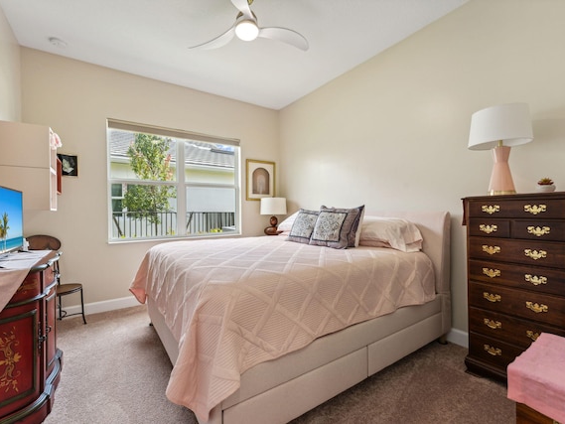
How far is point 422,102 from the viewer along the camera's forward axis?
2.57 metres

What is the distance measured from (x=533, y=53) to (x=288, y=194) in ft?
9.94

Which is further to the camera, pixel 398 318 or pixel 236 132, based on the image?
pixel 236 132

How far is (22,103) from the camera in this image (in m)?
2.59

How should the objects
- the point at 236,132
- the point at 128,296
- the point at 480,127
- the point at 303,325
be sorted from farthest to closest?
the point at 236,132 > the point at 128,296 > the point at 480,127 > the point at 303,325

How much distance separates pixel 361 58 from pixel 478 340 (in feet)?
9.36

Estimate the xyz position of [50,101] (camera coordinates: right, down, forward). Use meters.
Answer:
(-2.47, -1.17, 2.72)

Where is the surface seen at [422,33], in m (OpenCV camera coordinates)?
(1.31, -1.68, 2.56)

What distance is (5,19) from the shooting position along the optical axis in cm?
218

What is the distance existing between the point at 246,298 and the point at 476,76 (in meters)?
2.49

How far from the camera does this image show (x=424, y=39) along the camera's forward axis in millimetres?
2544

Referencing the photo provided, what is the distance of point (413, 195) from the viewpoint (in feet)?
8.70

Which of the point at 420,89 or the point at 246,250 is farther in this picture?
the point at 420,89

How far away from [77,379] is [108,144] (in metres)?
2.49

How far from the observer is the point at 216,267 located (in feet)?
4.98

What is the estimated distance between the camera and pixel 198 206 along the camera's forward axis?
12.6 feet

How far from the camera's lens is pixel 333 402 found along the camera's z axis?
1601 mm

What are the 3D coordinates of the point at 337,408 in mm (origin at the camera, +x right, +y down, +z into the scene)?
(311, 1134, 1548)

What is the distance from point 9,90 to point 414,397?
3.93m

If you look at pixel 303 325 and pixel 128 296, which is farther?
pixel 128 296

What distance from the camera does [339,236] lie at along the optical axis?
2378 mm

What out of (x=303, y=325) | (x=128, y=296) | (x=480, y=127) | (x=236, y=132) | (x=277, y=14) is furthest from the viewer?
(x=236, y=132)

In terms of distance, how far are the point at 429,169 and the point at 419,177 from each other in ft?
0.37
